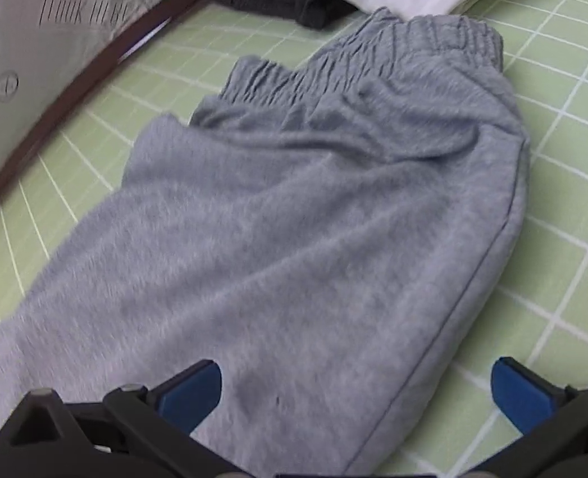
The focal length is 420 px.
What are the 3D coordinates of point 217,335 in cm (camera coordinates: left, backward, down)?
(3.3, -17.3, 4.0)

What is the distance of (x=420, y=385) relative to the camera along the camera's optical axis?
0.133 metres

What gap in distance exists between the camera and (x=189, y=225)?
8.27 inches

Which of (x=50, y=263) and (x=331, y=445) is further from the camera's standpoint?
(x=50, y=263)

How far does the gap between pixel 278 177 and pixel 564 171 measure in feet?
0.458

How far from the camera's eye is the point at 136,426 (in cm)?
7.2

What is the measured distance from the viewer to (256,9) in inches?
14.60

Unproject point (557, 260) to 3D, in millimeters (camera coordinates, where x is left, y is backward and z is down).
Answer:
(-110, -150, 8)

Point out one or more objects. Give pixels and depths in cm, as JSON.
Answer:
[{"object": "dark edge strip", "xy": [14, 163], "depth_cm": 40.6}, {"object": "elastic waistband", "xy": [379, 44], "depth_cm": 20.6}]

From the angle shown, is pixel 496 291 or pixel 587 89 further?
pixel 587 89

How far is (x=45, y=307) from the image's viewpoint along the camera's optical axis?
0.229 metres

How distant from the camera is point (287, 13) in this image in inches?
13.15

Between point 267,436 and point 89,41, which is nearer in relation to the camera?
point 267,436

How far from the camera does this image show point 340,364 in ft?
0.464

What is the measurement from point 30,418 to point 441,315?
12.7cm

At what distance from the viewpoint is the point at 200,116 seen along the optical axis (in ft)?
0.849

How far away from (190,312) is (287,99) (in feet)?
0.436

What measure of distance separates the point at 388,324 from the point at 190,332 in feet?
0.292
